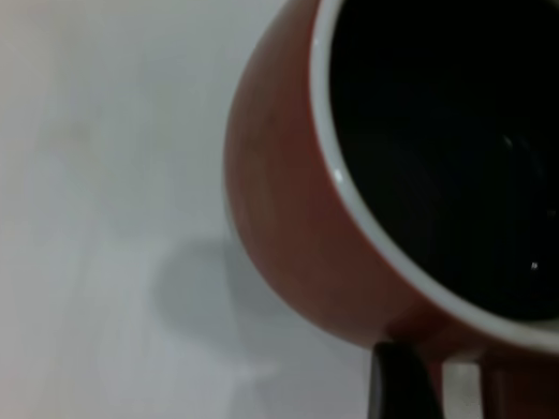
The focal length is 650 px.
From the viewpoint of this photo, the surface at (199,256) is 14 cm away.
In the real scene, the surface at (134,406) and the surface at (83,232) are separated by 4 cm, point to point.
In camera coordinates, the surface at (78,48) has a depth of 14 cm.
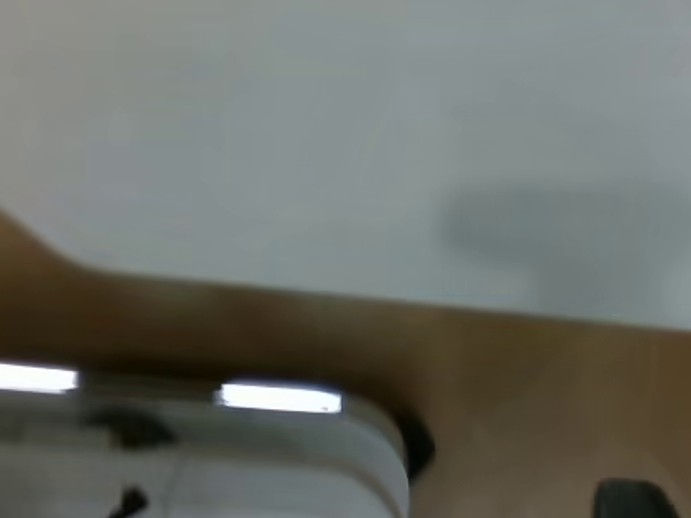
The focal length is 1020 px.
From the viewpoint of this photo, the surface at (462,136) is 37 cm away.
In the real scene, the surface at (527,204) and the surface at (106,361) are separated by 19 cm, point to point.
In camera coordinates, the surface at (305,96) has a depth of 37 cm.
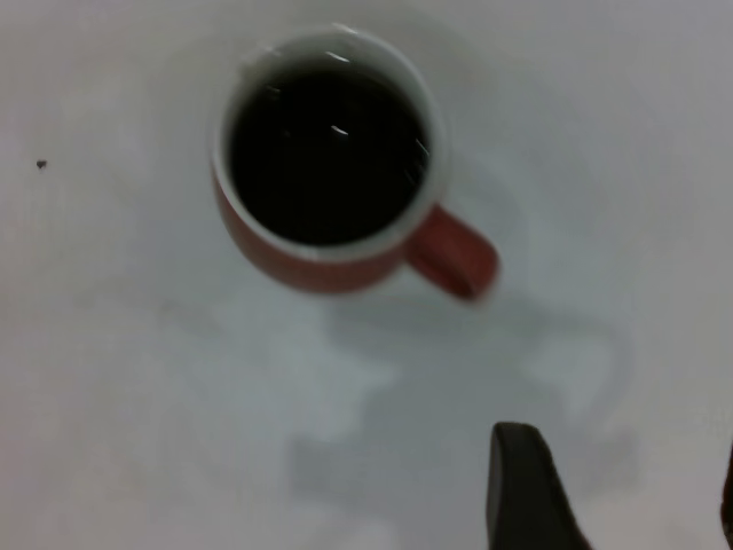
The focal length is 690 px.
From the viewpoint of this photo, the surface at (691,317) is 29 cm away.
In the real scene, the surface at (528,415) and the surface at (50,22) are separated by 25 cm, point to point.
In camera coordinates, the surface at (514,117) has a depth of 29 cm.
